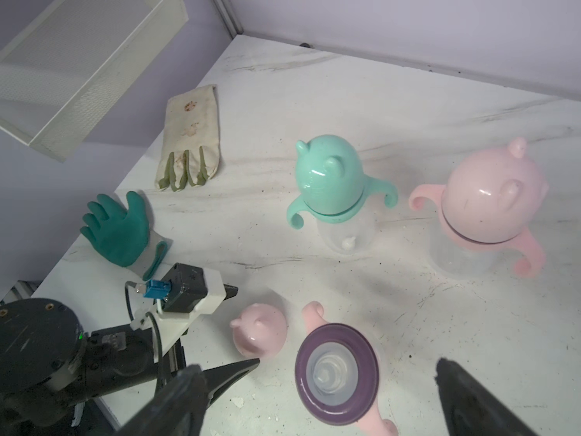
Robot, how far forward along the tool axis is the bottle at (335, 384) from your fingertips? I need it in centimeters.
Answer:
Still 5.9 centimeters.
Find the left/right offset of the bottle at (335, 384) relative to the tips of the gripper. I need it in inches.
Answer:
Should be 0.4 inches right.
